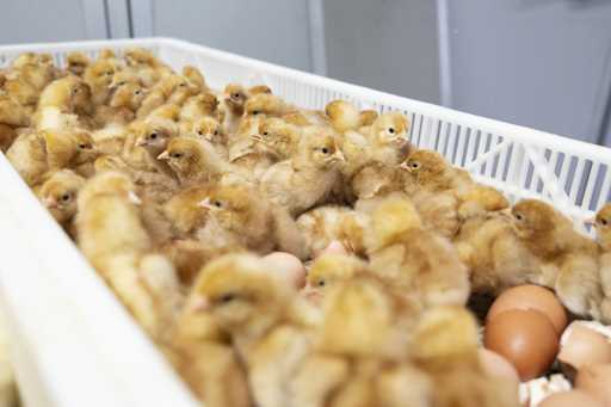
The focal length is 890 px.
At full length, the yellow chick at <127, 251> measures close to 9.2 centimeters.
Seen from the camera, the yellow chick at <127, 251> lies at a depth of 48.4 centimeters.
Judging by eye, the brown eggshell at <531, 302> is 54.4 centimeters from the camera.
